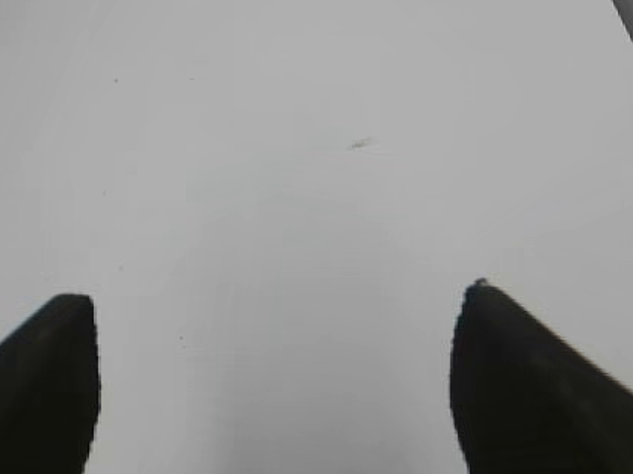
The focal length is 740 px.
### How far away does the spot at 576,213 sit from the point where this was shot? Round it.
~25 cm

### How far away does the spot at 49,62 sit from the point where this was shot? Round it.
~27 cm

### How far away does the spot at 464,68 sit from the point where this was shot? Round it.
~28 cm

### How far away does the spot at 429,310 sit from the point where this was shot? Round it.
~23 cm

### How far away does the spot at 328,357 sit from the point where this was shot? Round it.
~22 cm

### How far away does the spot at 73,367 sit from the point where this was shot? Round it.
~10 cm

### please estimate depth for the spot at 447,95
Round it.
~27 cm

